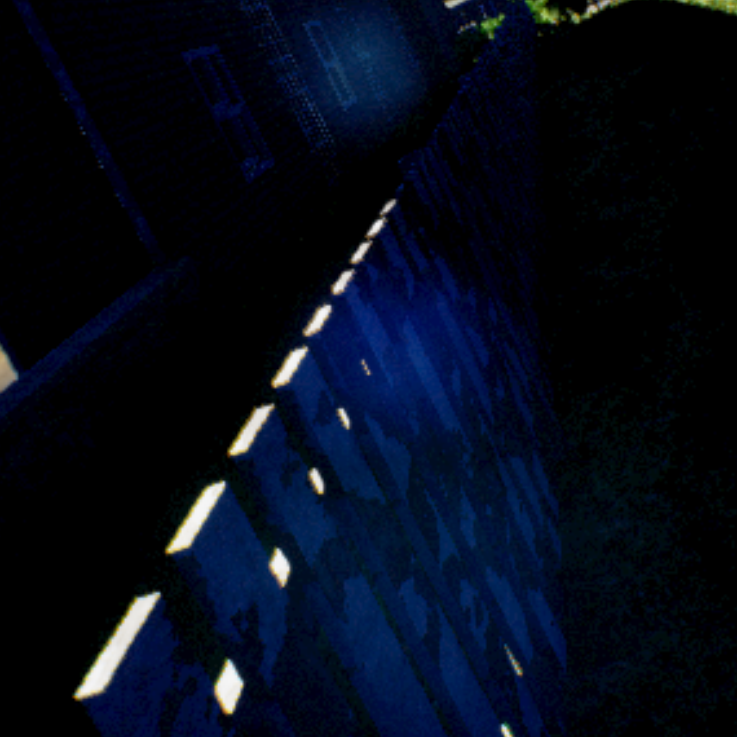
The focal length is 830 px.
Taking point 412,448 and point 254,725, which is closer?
point 254,725

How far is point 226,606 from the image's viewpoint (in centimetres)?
107

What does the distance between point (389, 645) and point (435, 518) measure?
42 centimetres

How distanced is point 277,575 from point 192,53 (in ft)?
28.1

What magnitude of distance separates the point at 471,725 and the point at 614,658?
3.36 ft

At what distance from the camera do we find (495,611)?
2043 millimetres

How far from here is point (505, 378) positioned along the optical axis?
2.92 meters

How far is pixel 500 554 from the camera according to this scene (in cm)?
223

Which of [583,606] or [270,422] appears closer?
[270,422]

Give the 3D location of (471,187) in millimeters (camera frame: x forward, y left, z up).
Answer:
(3648, -469, 827)

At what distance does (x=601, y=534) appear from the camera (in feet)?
9.84

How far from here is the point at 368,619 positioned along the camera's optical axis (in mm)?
1407

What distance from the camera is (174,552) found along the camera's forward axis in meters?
1.05

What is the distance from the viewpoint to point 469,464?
7.16 feet

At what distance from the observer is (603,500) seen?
3.14 m

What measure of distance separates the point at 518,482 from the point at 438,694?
1.07 meters

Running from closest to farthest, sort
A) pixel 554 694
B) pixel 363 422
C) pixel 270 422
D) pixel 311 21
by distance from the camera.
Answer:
pixel 270 422
pixel 363 422
pixel 554 694
pixel 311 21

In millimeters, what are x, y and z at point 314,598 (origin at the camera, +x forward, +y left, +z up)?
(1309, 79, -319)

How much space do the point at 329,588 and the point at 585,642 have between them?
1555 millimetres

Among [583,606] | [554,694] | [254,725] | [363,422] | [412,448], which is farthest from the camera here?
[583,606]

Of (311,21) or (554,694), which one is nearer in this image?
(554,694)

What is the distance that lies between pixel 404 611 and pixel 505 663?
0.49 metres

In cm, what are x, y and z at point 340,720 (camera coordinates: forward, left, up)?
(124, 4, -45)
